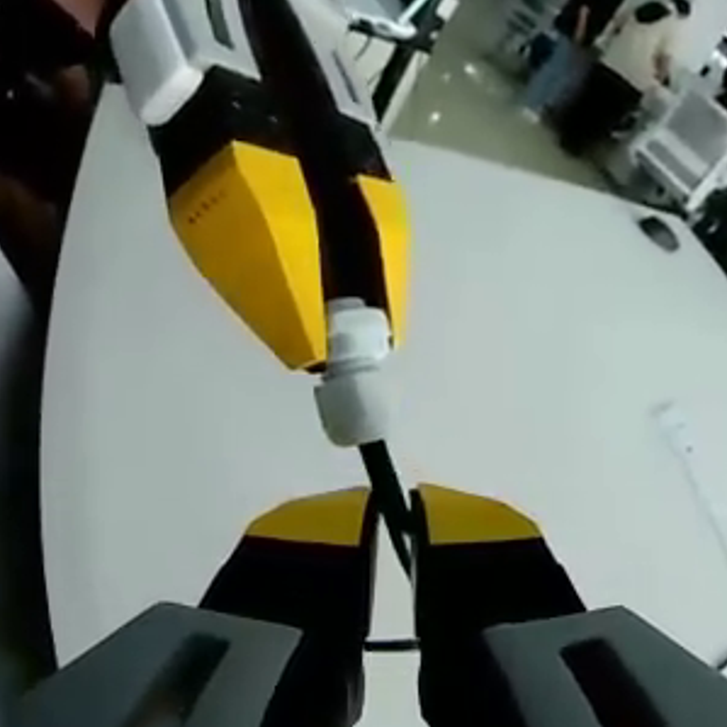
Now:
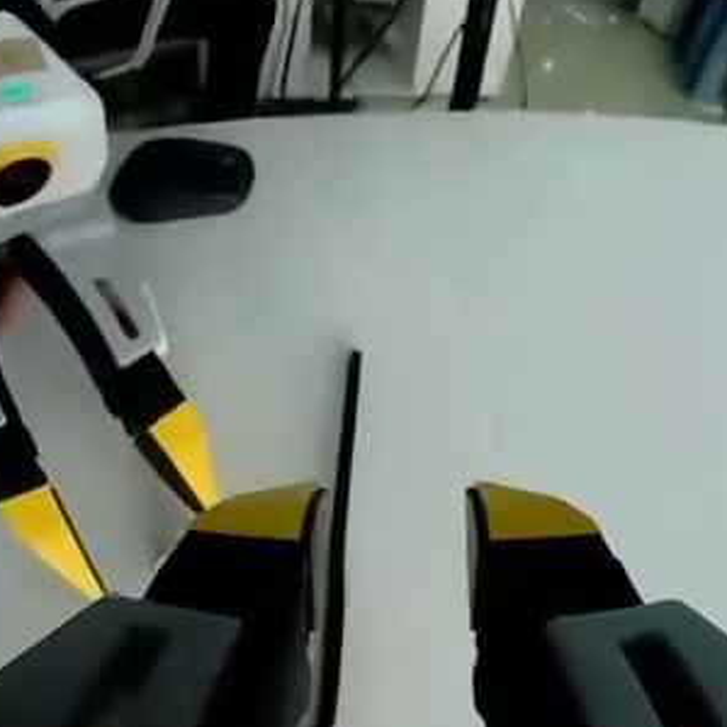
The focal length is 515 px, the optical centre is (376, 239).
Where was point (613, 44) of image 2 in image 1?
[500, 110]
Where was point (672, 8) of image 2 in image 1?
[562, 88]
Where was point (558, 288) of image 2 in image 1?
[417, 240]
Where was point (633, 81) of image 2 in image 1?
[508, 143]
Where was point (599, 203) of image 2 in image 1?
[450, 204]
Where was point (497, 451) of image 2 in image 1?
hidden
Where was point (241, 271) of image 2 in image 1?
hidden
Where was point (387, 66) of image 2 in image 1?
hidden
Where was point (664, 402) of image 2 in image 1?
[474, 310]
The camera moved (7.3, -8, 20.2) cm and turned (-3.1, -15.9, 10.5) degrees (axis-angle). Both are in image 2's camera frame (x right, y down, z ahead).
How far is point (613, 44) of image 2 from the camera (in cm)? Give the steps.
Match in image 1: (500, 110)
Lens distortion: too large to triangulate
Estimated depth ~ 293.5 cm
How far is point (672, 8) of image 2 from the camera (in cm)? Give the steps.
Match in image 1: (562, 88)
Lens distortion: too large to triangulate
Estimated depth ~ 302.3 cm
